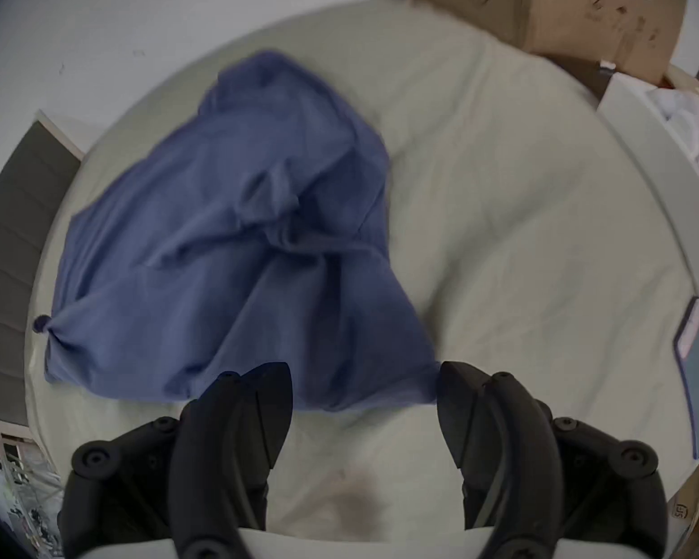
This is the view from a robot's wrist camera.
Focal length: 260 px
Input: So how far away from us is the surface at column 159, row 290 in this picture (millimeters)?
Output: about 208 mm
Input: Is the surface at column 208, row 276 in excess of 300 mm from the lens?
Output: no
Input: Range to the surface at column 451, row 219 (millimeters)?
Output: about 138 mm
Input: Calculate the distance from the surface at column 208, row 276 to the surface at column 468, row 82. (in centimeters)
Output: about 29.5 cm
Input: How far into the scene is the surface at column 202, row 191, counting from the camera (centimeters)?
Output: about 23.2 cm
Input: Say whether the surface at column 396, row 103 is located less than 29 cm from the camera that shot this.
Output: yes
